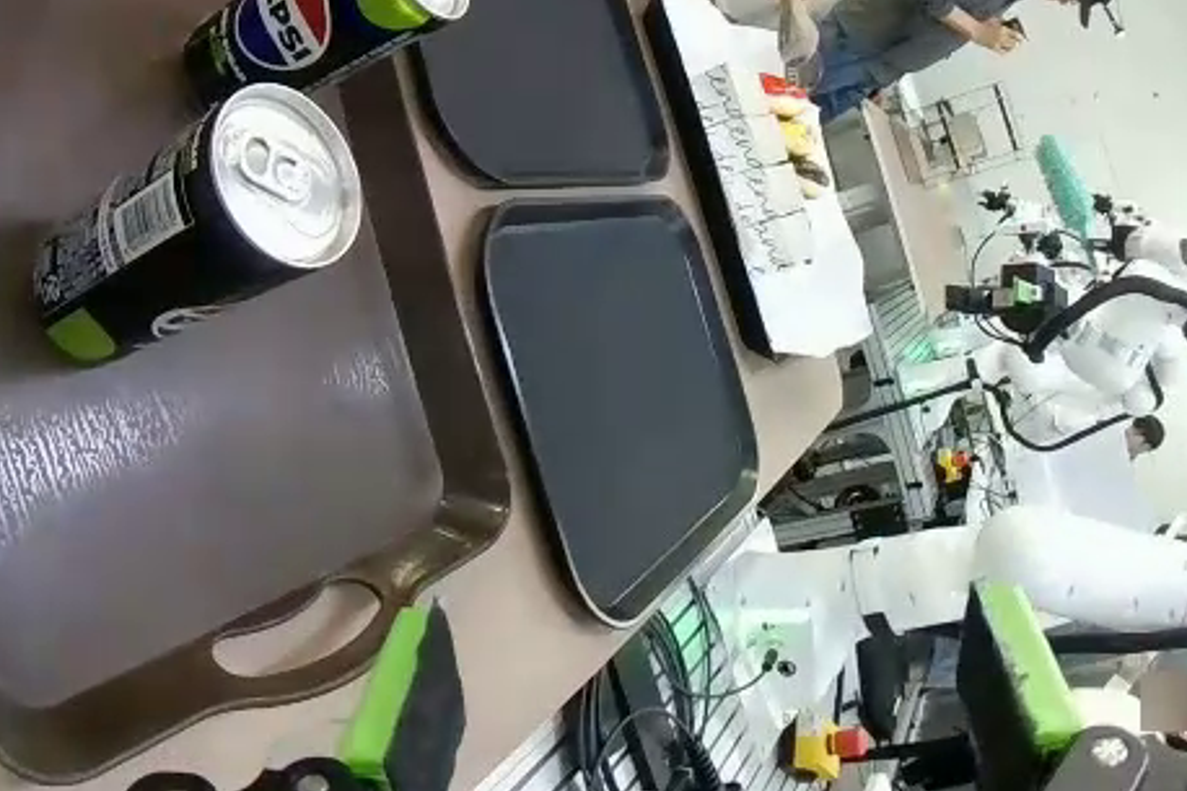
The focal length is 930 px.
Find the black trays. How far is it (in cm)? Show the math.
Pixel: (615, 392)
Edge pixels: (573, 204), (678, 578)
Size in the image = √((678 - 573)² + (578 - 204)²) = 388 px
Physical size ≈ 26.4 cm
Depth = focal length · physical size / size in the image = 930 · 26.4 / 388 = 63.3 cm
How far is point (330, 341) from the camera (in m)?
0.391
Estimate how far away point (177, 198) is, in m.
0.217
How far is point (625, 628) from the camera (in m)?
0.554
